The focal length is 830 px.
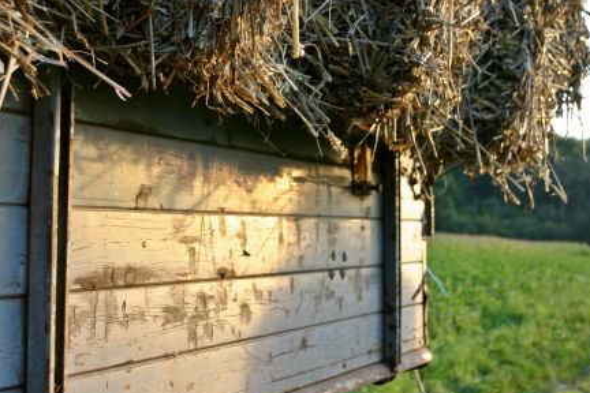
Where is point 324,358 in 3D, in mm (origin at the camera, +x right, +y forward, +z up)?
(102, 2916, -566)

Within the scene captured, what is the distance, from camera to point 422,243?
3.79 m

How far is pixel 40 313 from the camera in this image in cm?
168

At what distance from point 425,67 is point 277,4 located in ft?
2.52

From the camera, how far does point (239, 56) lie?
1881 millimetres

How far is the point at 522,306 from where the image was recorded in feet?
44.4

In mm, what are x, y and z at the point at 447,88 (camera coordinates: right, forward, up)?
(495, 2690, 353)

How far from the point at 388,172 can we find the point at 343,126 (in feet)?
2.34

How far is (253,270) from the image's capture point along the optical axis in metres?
2.50

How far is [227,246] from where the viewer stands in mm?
2369

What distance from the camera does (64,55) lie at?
1666 millimetres

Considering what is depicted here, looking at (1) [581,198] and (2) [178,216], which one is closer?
(2) [178,216]

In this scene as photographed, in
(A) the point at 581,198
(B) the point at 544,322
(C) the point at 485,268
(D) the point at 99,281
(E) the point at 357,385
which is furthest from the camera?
(A) the point at 581,198

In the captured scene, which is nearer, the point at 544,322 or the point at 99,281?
the point at 99,281

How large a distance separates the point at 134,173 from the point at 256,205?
0.59 m

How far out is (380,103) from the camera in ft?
8.37

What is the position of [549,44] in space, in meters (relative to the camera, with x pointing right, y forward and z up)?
(1.06, 3.47, 0.64)

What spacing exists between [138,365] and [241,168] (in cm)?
70

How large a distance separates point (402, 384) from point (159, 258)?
232 inches

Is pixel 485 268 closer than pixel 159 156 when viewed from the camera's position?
No

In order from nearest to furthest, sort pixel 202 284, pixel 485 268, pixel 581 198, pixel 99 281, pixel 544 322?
pixel 99 281, pixel 202 284, pixel 544 322, pixel 485 268, pixel 581 198

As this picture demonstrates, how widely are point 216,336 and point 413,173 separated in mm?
1531

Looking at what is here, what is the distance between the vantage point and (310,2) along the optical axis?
2.35m
